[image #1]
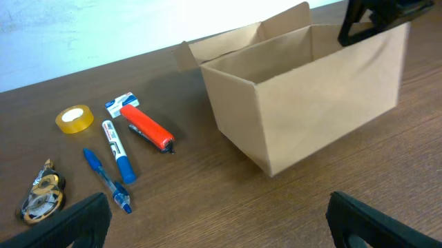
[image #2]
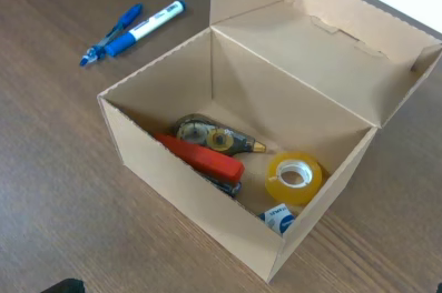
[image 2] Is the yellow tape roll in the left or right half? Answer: right
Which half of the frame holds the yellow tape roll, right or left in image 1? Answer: left
